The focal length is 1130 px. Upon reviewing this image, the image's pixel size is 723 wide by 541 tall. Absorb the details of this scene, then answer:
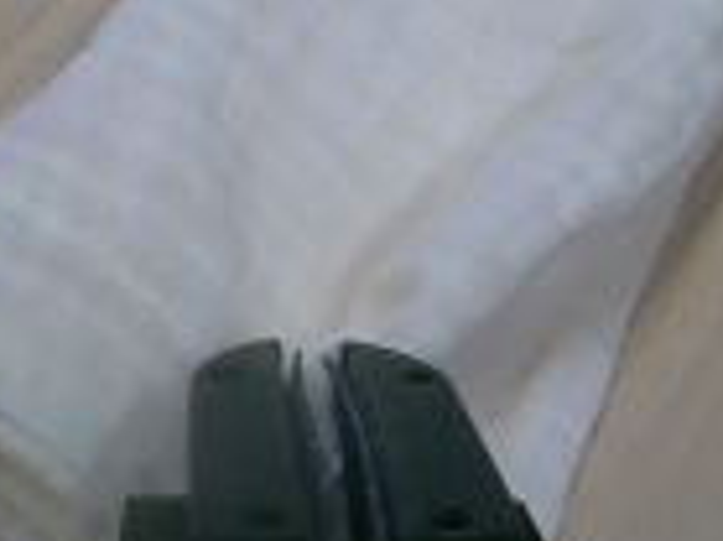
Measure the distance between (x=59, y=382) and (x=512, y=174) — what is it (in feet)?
0.21

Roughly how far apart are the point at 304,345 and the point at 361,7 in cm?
6.9

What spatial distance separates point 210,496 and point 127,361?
0.071 ft

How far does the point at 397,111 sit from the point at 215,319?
5.0cm

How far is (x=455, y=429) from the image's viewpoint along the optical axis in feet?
0.30

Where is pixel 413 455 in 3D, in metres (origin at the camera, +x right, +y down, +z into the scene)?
(0.004, 0.014, 0.087)

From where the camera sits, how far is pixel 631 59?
15.9 centimetres

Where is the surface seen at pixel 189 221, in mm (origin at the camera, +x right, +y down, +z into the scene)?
(-18, -5, 119)

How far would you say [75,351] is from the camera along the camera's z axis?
9.6 centimetres

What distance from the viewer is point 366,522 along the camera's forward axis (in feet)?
0.28

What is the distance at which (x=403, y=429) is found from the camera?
0.297 feet

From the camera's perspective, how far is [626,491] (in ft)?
0.42

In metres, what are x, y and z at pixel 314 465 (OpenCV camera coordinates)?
(-0.004, 0.016, 0.094)

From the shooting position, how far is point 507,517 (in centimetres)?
8.0

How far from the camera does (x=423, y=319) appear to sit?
113mm

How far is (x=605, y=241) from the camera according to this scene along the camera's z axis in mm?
134

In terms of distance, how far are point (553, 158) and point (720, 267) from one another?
0.03 metres
